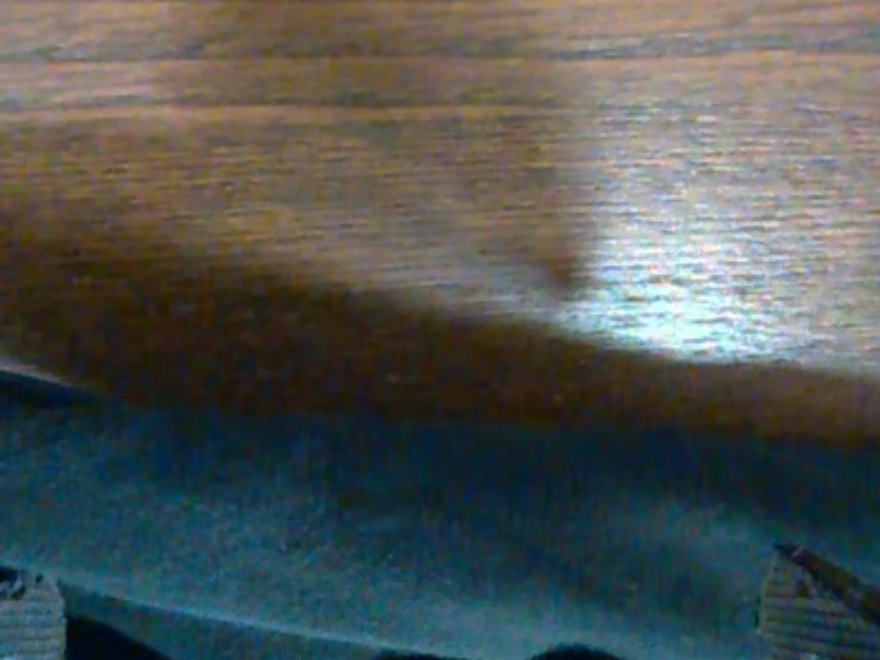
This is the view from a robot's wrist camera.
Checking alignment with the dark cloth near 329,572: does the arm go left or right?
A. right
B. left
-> B
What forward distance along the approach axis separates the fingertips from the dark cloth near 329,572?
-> 8 mm
